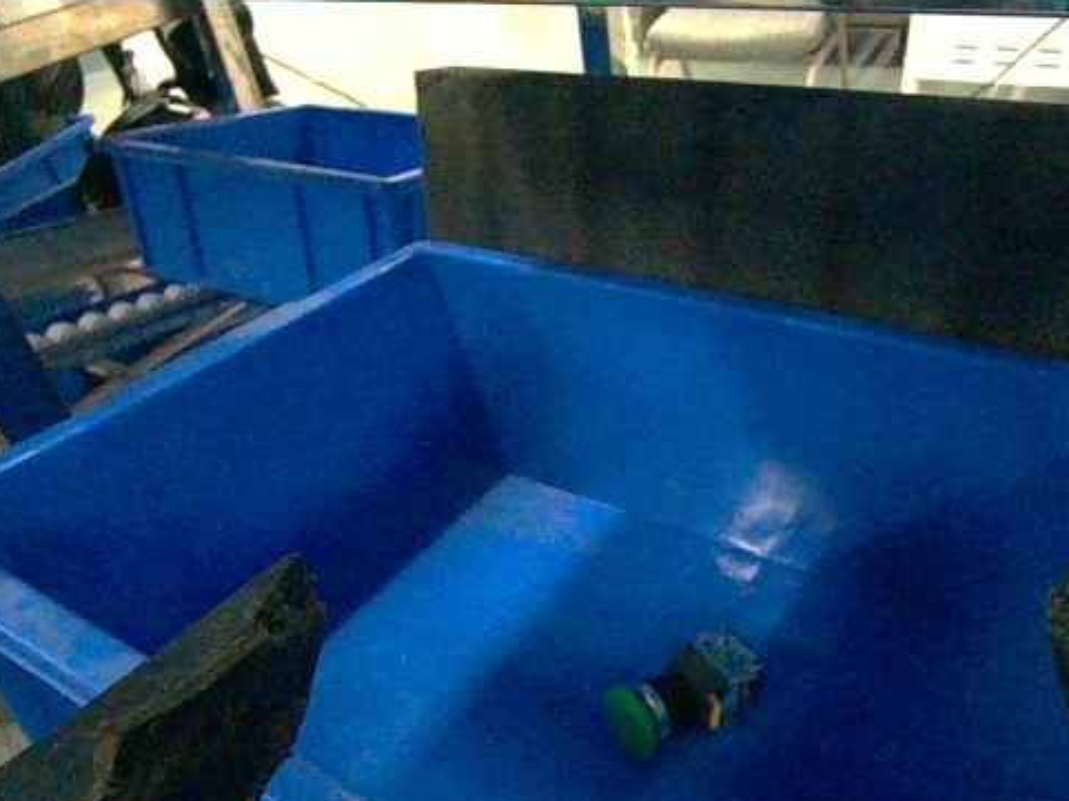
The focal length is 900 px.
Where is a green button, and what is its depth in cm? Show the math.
Location: (677, 686)
Opposite edges: (618, 736), (756, 652)
Apparent size = √((756 − 618)² + (736 − 652)²) = 162 px
True size ≈ 8.0 cm
Distance from the camera = focal length × true size / apparent size = 900 × 8.0 / 162 = 44.4 cm
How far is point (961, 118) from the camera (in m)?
0.400
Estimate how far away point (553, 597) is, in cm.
52.7
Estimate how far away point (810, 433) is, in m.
0.489
